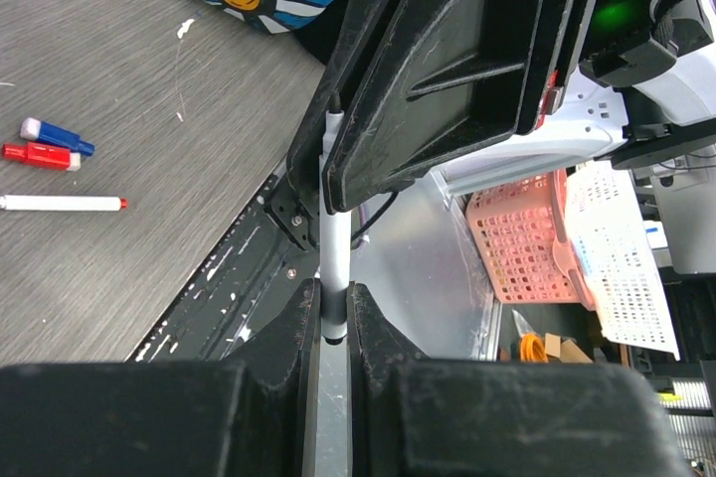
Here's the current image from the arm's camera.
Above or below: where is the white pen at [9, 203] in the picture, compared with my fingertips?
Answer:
above
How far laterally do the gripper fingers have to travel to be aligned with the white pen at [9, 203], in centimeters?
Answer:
left 19.1
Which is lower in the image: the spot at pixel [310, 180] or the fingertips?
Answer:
the fingertips
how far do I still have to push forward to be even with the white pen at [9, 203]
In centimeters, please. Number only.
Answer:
9.7
